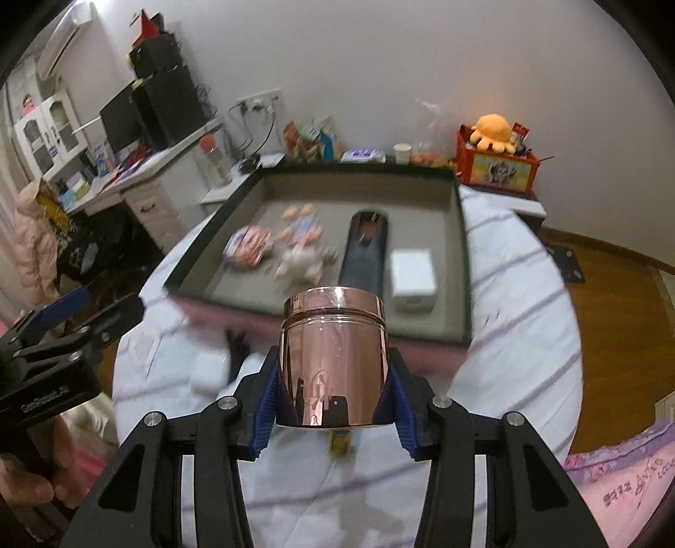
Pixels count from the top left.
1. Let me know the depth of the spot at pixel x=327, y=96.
About 90.7 centimetres.
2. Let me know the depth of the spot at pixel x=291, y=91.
About 90.9 centimetres.
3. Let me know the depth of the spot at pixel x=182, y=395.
About 21.0 centimetres.
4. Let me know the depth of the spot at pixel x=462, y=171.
About 87.3 centimetres.
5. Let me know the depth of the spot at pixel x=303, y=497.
About 14.6 centimetres.
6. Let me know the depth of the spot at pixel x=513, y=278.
About 22.8 centimetres.
